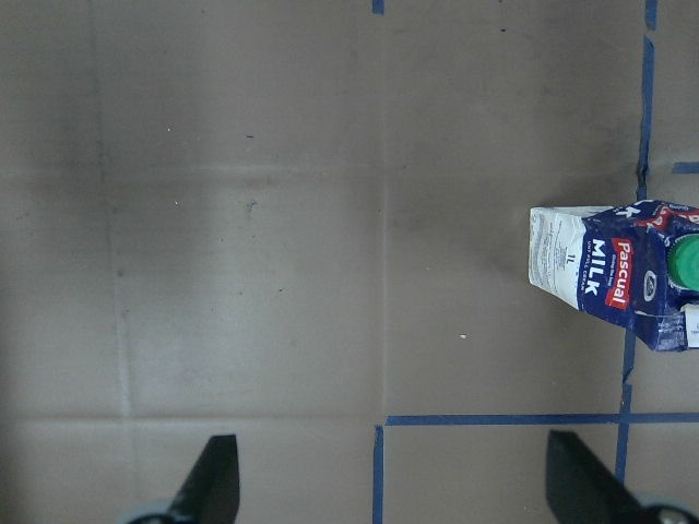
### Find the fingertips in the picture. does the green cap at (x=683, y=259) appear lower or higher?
higher

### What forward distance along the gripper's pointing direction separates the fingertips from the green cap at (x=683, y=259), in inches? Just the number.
4.8

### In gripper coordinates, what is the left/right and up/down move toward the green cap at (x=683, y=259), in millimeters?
right 167; up 48

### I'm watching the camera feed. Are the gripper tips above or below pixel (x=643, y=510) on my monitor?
above

